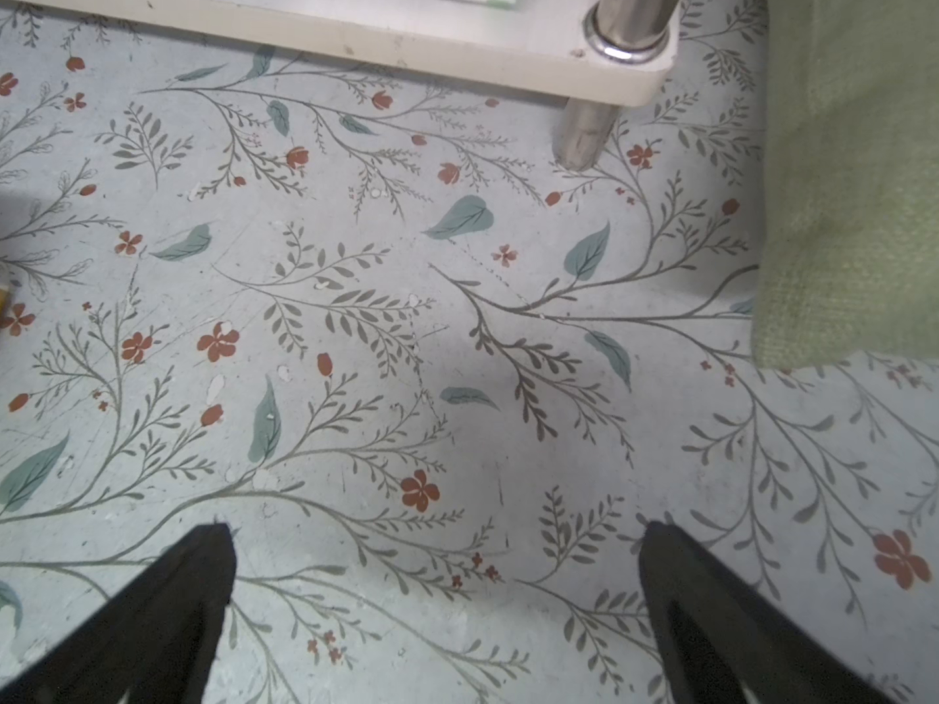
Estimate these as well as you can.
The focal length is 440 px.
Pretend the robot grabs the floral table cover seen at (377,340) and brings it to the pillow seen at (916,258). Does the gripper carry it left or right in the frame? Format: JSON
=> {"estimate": "right"}
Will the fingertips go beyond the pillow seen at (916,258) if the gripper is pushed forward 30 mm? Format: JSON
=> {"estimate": false}
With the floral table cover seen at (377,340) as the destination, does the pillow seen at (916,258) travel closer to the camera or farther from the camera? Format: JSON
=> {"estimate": "farther"}
